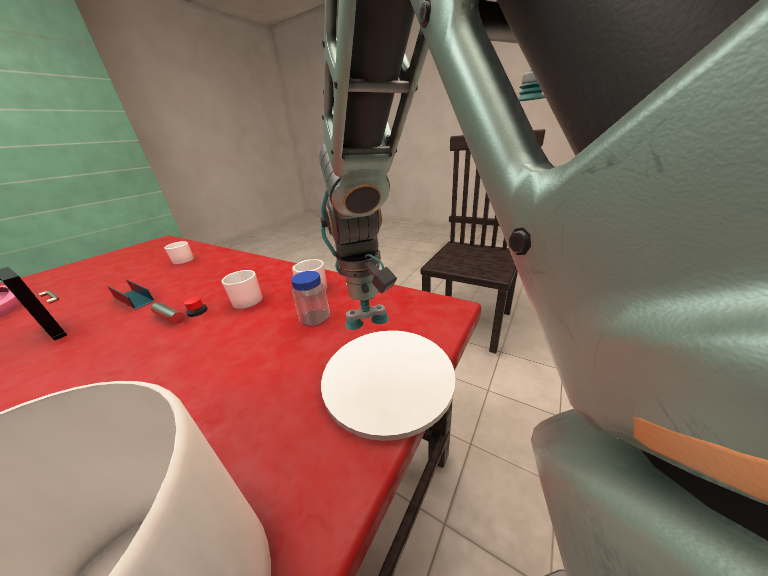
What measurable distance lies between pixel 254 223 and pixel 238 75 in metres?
1.985

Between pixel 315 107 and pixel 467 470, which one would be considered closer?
pixel 467 470

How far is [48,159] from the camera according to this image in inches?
80.35

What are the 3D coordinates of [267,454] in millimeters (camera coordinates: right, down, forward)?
(-190, 271, 442)

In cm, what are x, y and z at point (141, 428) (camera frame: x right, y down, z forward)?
(-27.6, 16.0, 30.9)

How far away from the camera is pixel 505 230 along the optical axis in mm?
64

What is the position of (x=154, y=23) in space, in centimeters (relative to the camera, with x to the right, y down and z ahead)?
(-246.7, -284.4, 292.2)

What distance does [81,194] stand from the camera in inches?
87.26

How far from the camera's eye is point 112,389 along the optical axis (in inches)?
10.94

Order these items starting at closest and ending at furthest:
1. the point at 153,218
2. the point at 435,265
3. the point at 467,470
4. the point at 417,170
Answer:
the point at 467,470 < the point at 435,265 < the point at 153,218 < the point at 417,170

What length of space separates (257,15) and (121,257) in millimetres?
4130

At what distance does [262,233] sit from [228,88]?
193.5 cm

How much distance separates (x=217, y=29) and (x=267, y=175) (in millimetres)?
1744

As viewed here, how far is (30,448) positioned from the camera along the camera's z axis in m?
0.270

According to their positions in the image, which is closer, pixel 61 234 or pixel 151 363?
pixel 151 363

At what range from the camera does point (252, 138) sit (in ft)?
13.322

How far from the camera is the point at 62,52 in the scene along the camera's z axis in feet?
6.561

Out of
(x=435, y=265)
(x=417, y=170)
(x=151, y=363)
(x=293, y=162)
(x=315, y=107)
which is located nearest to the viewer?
(x=151, y=363)

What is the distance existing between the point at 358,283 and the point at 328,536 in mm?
334

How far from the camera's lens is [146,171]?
2.533 meters

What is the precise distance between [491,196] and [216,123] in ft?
15.511

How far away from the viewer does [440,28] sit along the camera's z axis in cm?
7.1

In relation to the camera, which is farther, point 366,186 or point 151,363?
point 151,363
